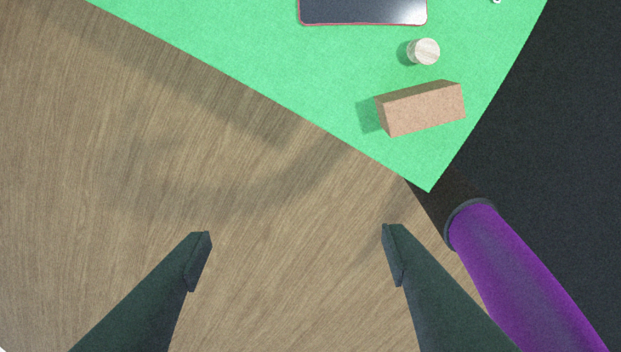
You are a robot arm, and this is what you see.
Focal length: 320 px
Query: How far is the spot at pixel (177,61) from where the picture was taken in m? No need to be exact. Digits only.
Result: 1.18
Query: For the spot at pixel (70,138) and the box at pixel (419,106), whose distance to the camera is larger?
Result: spot at pixel (70,138)
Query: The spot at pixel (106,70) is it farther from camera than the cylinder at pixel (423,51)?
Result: Yep.
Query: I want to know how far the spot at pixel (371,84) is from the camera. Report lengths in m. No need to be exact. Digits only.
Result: 0.36
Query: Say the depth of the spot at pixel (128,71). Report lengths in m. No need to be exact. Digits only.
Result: 1.18
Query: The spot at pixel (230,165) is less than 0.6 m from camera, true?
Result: Nope.
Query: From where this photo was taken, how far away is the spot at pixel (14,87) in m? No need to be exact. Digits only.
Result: 1.19
